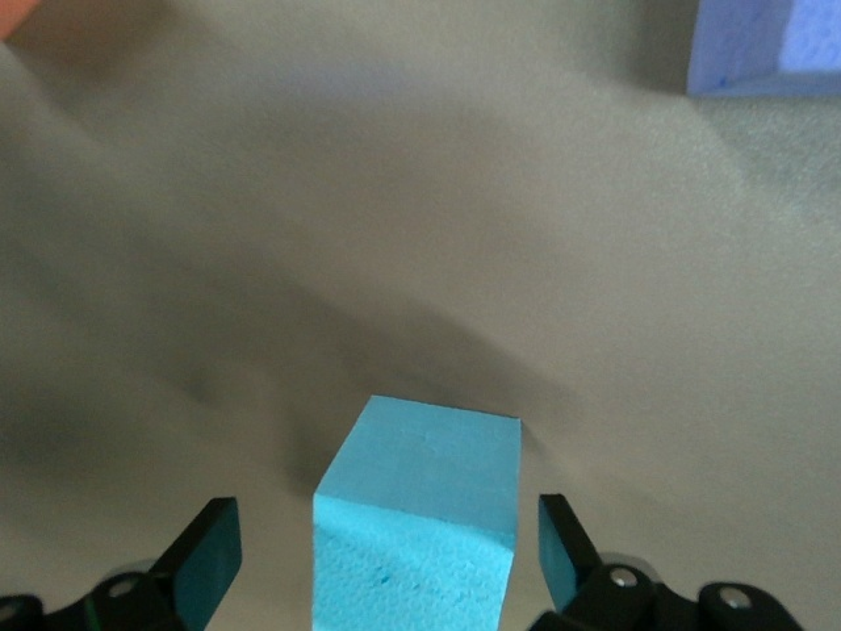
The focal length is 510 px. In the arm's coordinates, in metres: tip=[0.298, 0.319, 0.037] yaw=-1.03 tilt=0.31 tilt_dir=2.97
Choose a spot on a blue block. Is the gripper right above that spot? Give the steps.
Blue block: at (421, 513)
Where the gripper would land: (390, 502)
Offset right in the picture: about 0.015 m
Offset up in the picture: about 0.015 m, after correcting for the viewing angle (in raw pixels, the point is below the landing spot)
Picture right, in the arm's axes = (cos(yaw), sin(yaw)) = (cos(-1.03), sin(-1.03)) = (0.515, -0.857)
Picture up, in the arm's axes = (-sin(yaw), cos(yaw)) = (0.857, 0.515)
Move = offset right * picture right + offset up * picture up = 0.015 * (0.515, -0.857) + 0.015 * (0.857, 0.515) = (0.021, -0.005) m
Target = tip + move = (0.298, 0.319) + (0.021, -0.005) = (0.319, 0.314) m
Length of the move = sqrt(0.021^2 + (-0.005)^2) = 0.022 m
Lined up (within 0.02 m)? 0.022 >= 0.02, so no
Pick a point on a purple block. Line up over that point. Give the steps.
Purple block: at (768, 46)
Where the gripper would land: (390, 502)
Offset right in the picture: about 0.081 m
Offset up in the picture: about 0.127 m
Picture right, in the arm's axes = (cos(yaw), sin(yaw)) = (cos(-1.03), sin(-1.03)) = (0.515, -0.857)
Picture up, in the arm's axes = (-sin(yaw), cos(yaw)) = (0.857, 0.515)
Move = offset right * picture right + offset up * picture up = 0.081 * (0.515, -0.857) + 0.127 * (0.857, 0.515) = (0.151, -0.004) m
Target = tip + move = (0.298, 0.319) + (0.151, -0.004) = (0.449, 0.315) m
Length of the move = sqrt(0.151^2 + (-0.004)^2) = 0.151 m
Lined up before the move (within 0.02 m)? 0.151 >= 0.02, so no
